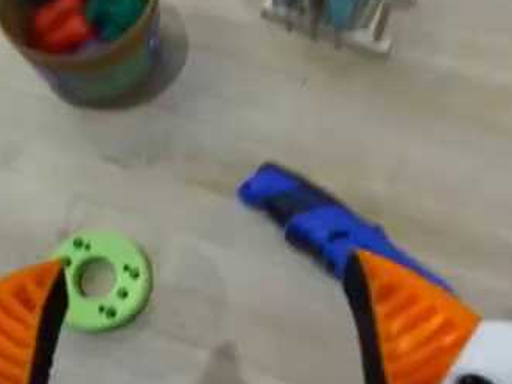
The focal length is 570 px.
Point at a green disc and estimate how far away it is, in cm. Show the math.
Pixel: (103, 313)
Endpoints: (95, 232), (113, 327)
Size in pixels = sqrt((113 - 95)**2 + (327 - 232)**2) = 97 px
Actual size ~ 8.4 cm
Depth = focal length * actual size / size in pixels = 570 * 8.4 / 97 = 49.4 cm
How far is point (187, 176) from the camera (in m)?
0.52
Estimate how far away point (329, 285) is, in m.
0.48
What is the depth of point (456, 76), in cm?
52.6
